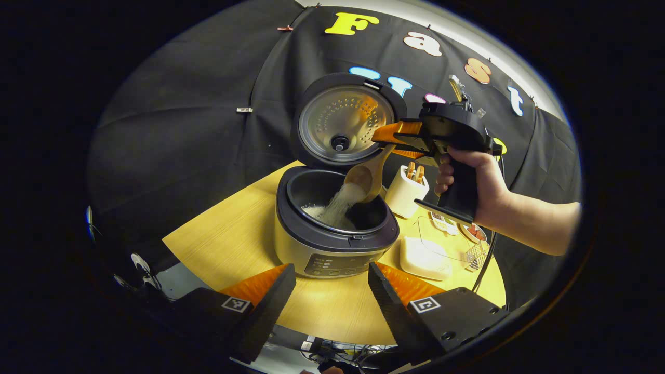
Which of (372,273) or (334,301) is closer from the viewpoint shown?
(372,273)

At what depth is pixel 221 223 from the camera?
1.085ft

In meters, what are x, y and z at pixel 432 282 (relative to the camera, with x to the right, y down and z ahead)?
(0.285, 0.295, 0.332)

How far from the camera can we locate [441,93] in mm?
574

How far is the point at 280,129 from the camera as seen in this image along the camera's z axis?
805 millimetres

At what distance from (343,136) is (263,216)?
0.983ft

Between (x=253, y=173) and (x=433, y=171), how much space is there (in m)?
1.034

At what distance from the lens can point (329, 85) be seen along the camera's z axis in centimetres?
23.6

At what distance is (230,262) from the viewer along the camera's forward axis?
0.834 feet

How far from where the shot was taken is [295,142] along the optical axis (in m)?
0.332

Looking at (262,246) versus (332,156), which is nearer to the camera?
(262,246)

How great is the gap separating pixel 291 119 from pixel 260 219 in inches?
25.37

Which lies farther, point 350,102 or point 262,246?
point 262,246

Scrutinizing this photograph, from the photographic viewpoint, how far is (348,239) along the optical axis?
228 millimetres

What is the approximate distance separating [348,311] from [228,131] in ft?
3.115

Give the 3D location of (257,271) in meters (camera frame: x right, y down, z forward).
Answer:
(-0.142, 0.176, 0.261)

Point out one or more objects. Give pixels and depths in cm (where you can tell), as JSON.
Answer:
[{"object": "small divided dish", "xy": [441, 223], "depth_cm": 62.4}, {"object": "rice cooker", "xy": [333, 243], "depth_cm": 21.5}, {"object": "wire basket", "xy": [475, 255]}, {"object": "wooden spoon", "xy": [366, 179]}, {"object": "white holder", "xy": [408, 189], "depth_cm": 54.8}]

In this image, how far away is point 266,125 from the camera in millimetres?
792
